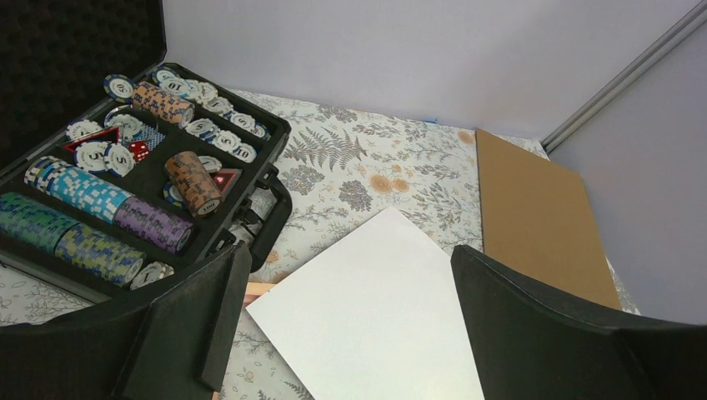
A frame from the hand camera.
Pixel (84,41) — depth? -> Approx. 0.386 m.
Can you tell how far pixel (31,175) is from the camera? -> Approx. 0.360 m.
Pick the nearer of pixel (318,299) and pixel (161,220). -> Pixel (161,220).
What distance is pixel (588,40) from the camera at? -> Approx. 0.679 m.
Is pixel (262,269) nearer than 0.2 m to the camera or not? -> No.
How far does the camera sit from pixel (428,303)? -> Approx. 0.523 m.
